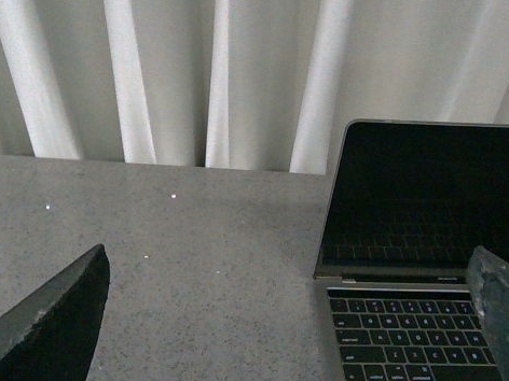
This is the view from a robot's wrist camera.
Query: teleop check: sideways distance from claw to the laptop located at (417, 338) in centimeters?
Result: right by 16.0 cm
Query: If the end effector travels 10 cm straight along where it's pointed, does it stop short of the laptop located at (417, 338)? Write 1 for yes and 0 for no.
Result: 1
Query: In the wrist cam, what up/down offset separates the end effector's pointing axis from the laptop located at (417, 338) in centimeters?
Result: down by 27.9 cm
